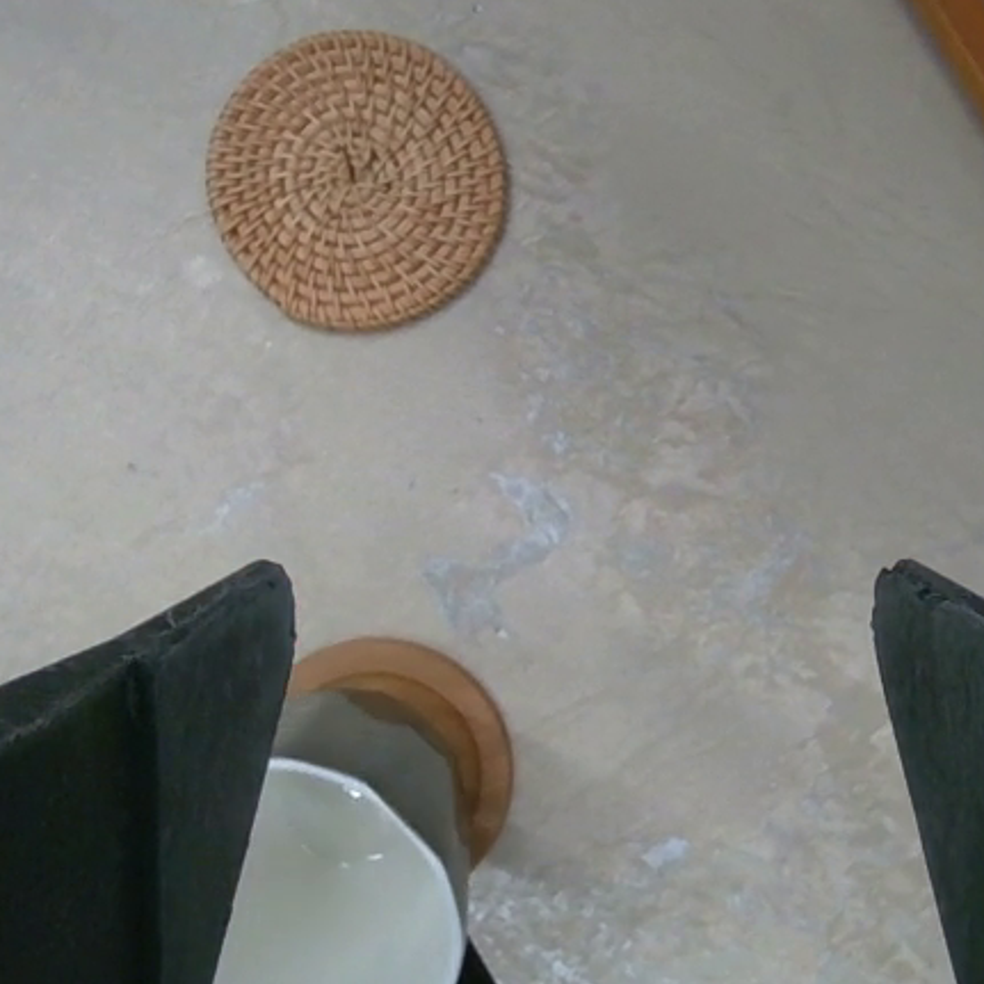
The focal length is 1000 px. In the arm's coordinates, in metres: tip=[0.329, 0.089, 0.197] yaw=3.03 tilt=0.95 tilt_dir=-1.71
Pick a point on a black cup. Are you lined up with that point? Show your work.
Black cup: at (332, 902)
Going straight down, the gripper lands at: (572, 552)
Error right in the picture ≈ -0.056 m
Error up in the picture ≈ -0.077 m
Picture right, in the arm's axes = (cos(yaw), sin(yaw)) = (cos(3.03), sin(3.03)) = (-0.994, 0.111)
Picture up, in the arm's axes = (-sin(yaw), cos(yaw)) = (-0.111, -0.994)
Move = error right · picture right + error up · picture up = -0.056 · (-0.994, 0.111) + (-0.077) · (-0.111, -0.994) = (0.064, 0.070) m
Goal = tip + move = (0.329, 0.089) + (0.064, 0.070) = (0.393, 0.159) m
Distance to move = √(0.064² + 0.070²) = 0.095 m
Lined up (within 0.02 m)? 0.095 ≥ 0.02, so no
